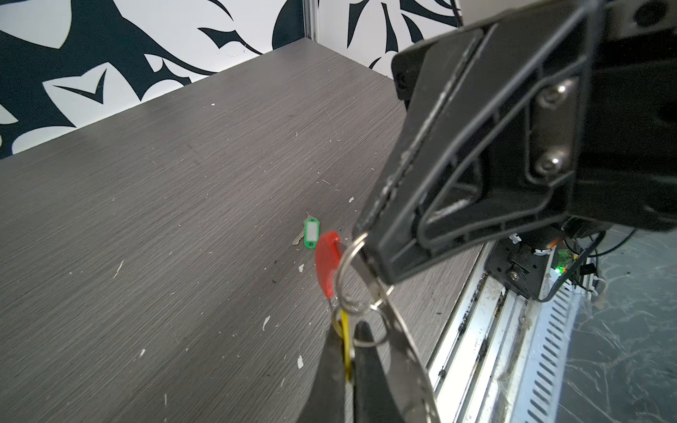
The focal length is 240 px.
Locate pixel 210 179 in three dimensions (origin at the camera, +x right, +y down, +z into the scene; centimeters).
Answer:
(-24.0, -3.8, 41.3)

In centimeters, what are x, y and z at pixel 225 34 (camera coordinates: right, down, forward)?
(-31.7, -40.7, 61.3)

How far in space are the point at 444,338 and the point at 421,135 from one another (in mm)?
305

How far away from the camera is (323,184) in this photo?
1.387 ft

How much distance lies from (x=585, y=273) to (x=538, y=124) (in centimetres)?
41.6

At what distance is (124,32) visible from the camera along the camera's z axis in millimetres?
471

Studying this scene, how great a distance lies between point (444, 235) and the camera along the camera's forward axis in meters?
0.067

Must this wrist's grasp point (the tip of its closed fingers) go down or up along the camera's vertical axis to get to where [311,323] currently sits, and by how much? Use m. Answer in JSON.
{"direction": "down", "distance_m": 0.091}

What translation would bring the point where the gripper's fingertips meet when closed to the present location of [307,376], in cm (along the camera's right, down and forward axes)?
(-4.4, 13.2, 17.1)

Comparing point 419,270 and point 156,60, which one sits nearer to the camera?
point 419,270

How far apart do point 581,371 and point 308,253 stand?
0.362 meters

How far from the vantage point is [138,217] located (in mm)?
361

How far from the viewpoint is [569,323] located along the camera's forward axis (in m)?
0.311

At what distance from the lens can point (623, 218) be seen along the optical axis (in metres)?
0.079

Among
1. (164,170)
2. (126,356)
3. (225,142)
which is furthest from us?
(225,142)

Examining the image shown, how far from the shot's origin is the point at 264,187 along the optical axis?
1.346ft

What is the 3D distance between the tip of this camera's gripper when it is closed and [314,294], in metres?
0.234

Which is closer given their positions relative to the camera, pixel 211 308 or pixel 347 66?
pixel 211 308

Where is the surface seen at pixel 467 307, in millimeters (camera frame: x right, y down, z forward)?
(162, 133, 320)

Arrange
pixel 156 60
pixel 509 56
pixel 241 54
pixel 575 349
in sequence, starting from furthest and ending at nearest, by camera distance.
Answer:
1. pixel 241 54
2. pixel 156 60
3. pixel 575 349
4. pixel 509 56

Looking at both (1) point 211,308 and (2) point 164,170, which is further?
(2) point 164,170

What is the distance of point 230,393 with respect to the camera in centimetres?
25.2

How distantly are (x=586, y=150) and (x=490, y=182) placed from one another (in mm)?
31

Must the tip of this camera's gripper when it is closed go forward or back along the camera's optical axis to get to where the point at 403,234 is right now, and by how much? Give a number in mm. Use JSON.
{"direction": "back", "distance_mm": 33}

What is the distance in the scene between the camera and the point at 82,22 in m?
0.424

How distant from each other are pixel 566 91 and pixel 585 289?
41.4 centimetres

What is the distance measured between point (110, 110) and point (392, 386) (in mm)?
722
